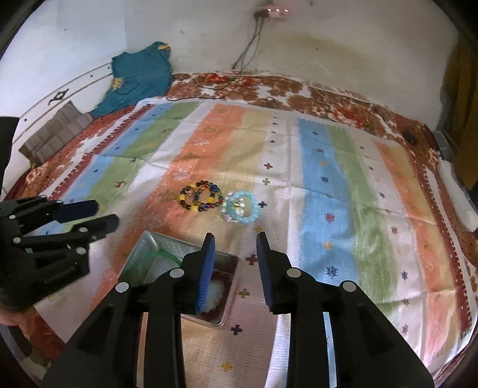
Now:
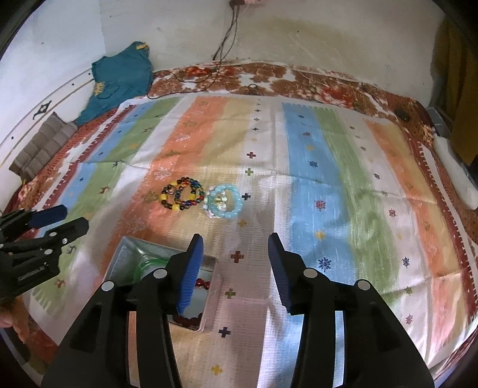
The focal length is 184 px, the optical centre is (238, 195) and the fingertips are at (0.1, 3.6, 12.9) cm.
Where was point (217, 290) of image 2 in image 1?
[231, 290]
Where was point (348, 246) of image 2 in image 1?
[352, 257]
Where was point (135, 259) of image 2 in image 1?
[152, 254]
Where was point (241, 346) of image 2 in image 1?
[252, 344]
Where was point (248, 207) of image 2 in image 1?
[264, 215]
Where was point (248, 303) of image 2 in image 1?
[261, 303]
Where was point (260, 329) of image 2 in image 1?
[271, 328]
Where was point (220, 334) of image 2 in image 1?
[232, 332]
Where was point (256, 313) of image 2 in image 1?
[268, 313]
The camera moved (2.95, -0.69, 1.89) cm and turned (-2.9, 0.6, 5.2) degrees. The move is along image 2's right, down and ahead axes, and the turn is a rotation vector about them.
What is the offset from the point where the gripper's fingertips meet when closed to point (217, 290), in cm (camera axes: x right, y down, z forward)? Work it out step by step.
Same point in image 1: (231, 290)
Lens distortion: too large to triangulate
Depth by eye ≈ 20.7 cm
Right of the camera ≈ -2.7 cm
Down from the camera ≈ 12.0 cm
Offset = (right, down, depth) − fingertips = (-2.7, 12.0, 20.7) − (0.1, 3.6, 12.9) = (-2.8, 8.4, 7.8) cm
If I closed now, would that point be between the fingertips? no
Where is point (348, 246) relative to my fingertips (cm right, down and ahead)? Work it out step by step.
Same point in image 1: (352, 257)
Lens distortion: too large to triangulate
Depth by eye ≈ 26.5 cm
Right of the camera ≈ 18.7 cm
Down from the camera ≈ 8.7 cm
Offset = (right, down, depth) − fingertips = (18.7, 8.7, 26.5) − (0.1, 3.6, 12.9) = (18.6, 5.1, 13.6) cm
If I closed now, would that point be between the fingertips? no
